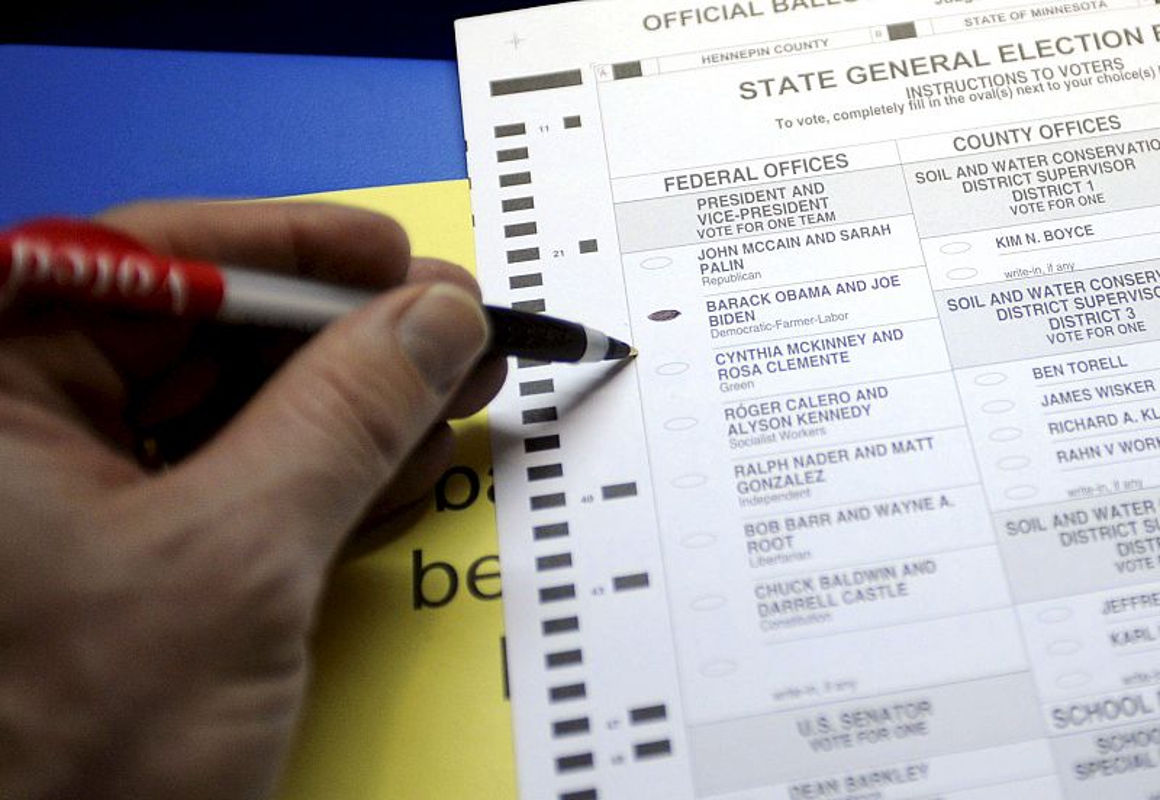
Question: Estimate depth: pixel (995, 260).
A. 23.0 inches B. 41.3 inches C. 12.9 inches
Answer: C

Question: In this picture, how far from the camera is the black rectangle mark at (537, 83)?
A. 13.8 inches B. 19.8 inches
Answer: A

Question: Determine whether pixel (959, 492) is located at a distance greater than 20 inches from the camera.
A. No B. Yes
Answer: A

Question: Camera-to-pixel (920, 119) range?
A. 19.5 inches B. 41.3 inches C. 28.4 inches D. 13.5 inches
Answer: D

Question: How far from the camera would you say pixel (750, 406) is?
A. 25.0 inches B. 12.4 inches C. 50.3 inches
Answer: B

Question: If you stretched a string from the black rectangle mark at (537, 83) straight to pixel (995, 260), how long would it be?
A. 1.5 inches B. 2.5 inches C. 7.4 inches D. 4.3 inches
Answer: D

